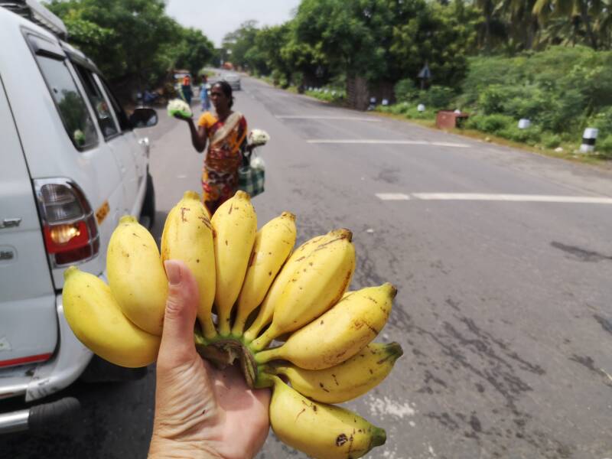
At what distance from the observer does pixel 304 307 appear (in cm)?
106

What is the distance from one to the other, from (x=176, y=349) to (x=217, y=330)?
0.55 ft

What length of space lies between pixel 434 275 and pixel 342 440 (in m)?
3.01

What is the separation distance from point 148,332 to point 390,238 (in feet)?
12.5

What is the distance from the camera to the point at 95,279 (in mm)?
1092

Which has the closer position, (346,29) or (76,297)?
(76,297)

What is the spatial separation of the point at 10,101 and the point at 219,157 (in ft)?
6.77

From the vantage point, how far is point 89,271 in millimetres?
1729

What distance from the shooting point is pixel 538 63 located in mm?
14977

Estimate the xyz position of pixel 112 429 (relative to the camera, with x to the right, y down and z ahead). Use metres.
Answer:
(-1.01, 1.05, 2.02)

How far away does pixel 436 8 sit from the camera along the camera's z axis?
811 inches

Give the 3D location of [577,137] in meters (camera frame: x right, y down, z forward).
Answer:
(7.94, -2.69, 11.26)

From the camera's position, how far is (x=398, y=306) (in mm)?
3221

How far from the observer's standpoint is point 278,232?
1.19m

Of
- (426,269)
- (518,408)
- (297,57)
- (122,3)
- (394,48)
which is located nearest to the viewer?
(518,408)

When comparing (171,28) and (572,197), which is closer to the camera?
(572,197)

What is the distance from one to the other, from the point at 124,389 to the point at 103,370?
1.62 ft

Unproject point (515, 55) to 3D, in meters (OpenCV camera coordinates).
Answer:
(16.45, -13.64, 30.20)

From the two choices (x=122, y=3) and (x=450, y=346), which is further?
(x=122, y=3)

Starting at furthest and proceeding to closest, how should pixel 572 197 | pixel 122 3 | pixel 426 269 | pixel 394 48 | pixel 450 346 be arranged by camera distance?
1. pixel 394 48
2. pixel 122 3
3. pixel 572 197
4. pixel 426 269
5. pixel 450 346

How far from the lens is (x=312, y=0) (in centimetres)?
2102

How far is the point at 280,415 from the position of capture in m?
1.04

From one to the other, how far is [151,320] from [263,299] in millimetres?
321
